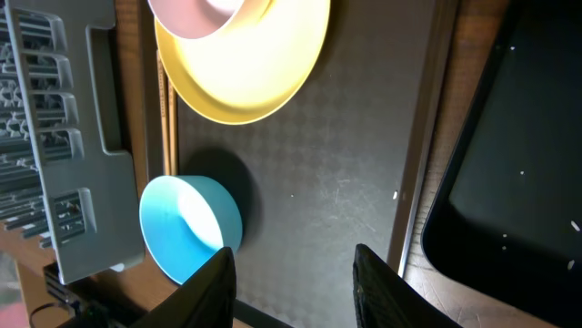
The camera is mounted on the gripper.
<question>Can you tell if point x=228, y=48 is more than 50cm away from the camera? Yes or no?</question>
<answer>No.</answer>
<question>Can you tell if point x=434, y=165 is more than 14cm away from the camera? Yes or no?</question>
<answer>Yes.</answer>
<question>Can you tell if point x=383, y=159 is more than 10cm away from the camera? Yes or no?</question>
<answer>Yes.</answer>
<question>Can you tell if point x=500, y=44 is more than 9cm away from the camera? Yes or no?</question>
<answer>Yes.</answer>
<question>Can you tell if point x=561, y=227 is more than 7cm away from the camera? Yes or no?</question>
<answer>Yes.</answer>
